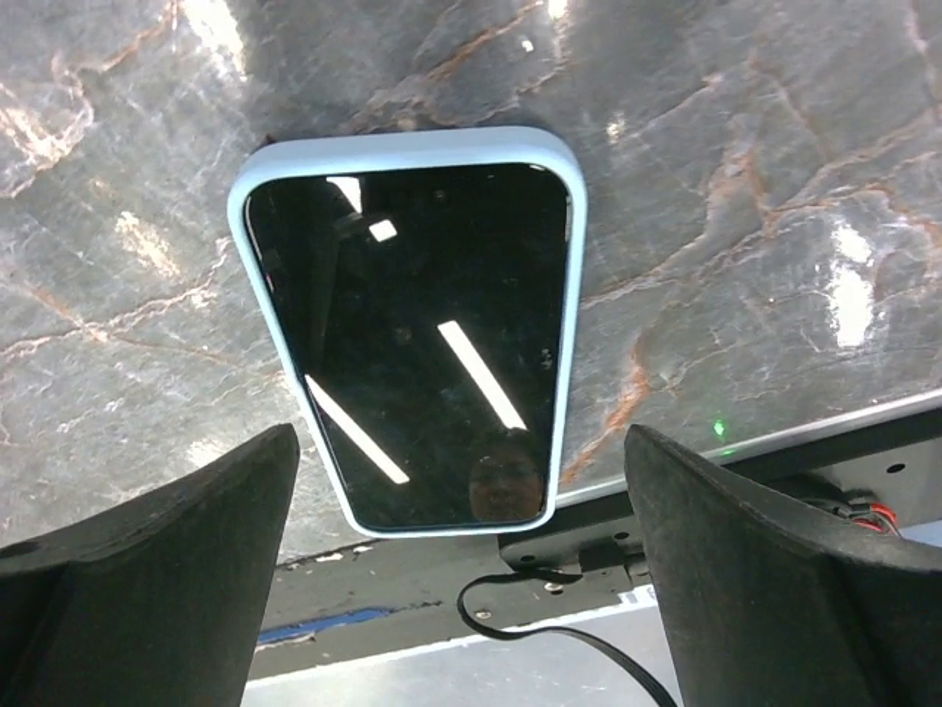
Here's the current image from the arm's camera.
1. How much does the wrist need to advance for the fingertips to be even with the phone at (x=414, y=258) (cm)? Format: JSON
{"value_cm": 2.0}
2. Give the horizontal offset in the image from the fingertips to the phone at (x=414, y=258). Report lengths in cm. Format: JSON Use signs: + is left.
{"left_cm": 1.0}
